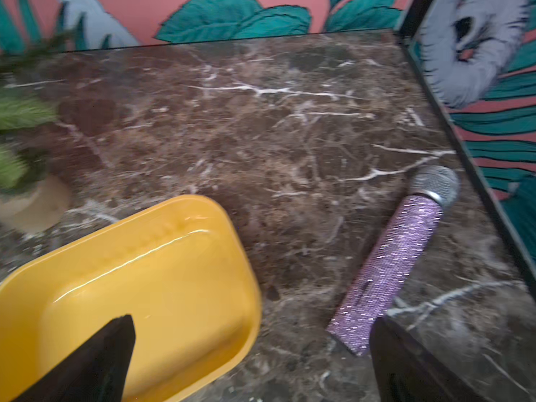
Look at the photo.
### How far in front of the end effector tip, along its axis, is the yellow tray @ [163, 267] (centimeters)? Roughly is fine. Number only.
16

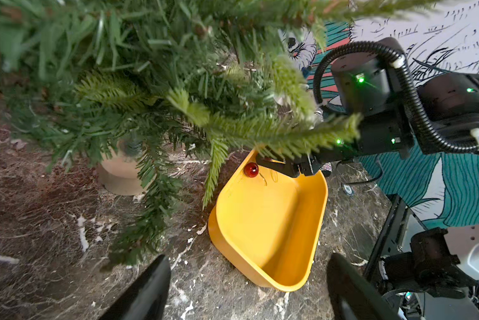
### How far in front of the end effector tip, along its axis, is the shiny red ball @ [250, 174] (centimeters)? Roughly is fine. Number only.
27

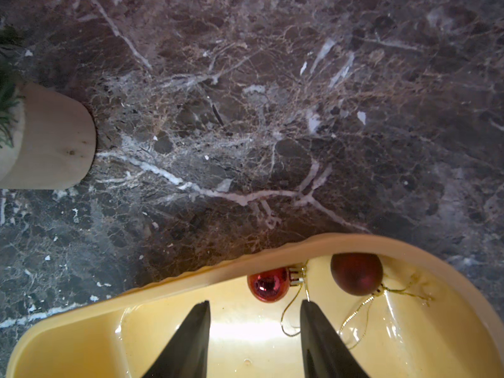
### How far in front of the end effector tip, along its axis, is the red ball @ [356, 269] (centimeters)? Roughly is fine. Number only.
2

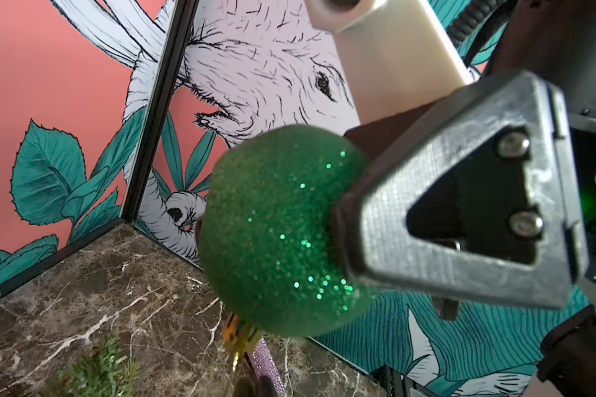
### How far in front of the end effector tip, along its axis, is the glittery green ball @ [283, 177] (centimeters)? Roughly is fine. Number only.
1

